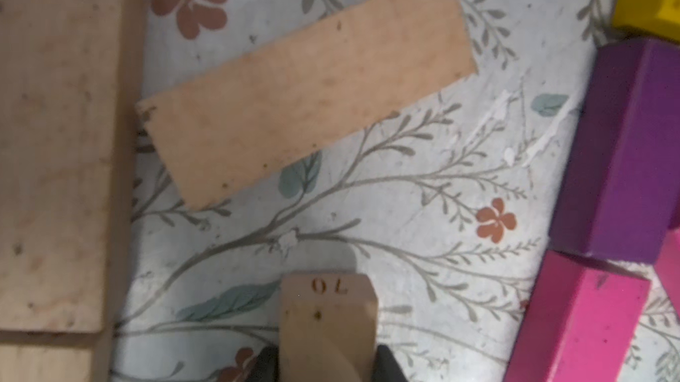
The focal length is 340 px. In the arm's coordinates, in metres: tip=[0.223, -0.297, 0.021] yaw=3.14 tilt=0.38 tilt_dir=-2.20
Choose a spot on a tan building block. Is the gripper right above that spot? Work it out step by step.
Tan building block: at (323, 320)
Where the gripper would land: (322, 363)
Offset right in the picture ≈ -0.003 m
Offset up in the picture ≈ 0.019 m
Picture right, in the arm's axes = (cos(yaw), sin(yaw)) = (cos(3.14), sin(3.14)) = (-1.000, 0.002)
Picture up, in the arm's axes = (-sin(yaw), cos(yaw)) = (-0.002, -1.000)
Move = offset right · picture right + offset up · picture up = -0.003 · (-1.000, 0.002) + 0.019 · (-0.002, -1.000) = (0.003, -0.019) m
Target = tip + move = (0.223, -0.297) + (0.003, -0.019) = (0.226, -0.316) m
Length of the move = √(0.003² + (-0.019)²) = 0.019 m
Lined up (within 0.02 m)? 0.019 < 0.02, so yes
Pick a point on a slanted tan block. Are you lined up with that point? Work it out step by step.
Slanted tan block: at (304, 88)
Where the gripper would land: (322, 363)
Offset right in the picture ≈ -0.006 m
Offset up in the picture ≈ 0.070 m
Picture right, in the arm's axes = (cos(yaw), sin(yaw)) = (cos(3.14), sin(3.14)) = (-1.000, 0.002)
Picture up, in the arm's axes = (-sin(yaw), cos(yaw)) = (-0.002, -1.000)
Move = offset right · picture right + offset up · picture up = -0.006 · (-1.000, 0.002) + 0.070 · (-0.002, -1.000) = (0.006, -0.070) m
Target = tip + move = (0.223, -0.297) + (0.006, -0.070) = (0.229, -0.367) m
Length of the move = √(0.006² + (-0.070)²) = 0.070 m
Lined up (within 0.02 m)? 0.070 ≥ 0.02, so no
